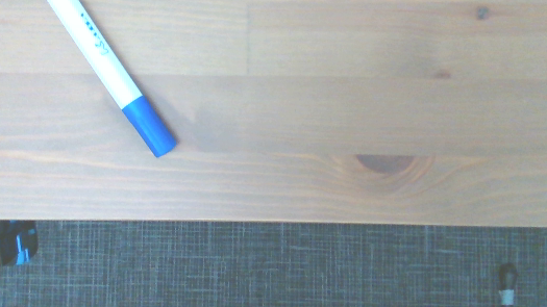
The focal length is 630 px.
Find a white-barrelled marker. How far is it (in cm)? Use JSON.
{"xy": [101, 57], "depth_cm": 36.3}
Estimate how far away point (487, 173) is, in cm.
37.7
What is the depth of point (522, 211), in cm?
37.6
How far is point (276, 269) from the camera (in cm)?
107.4
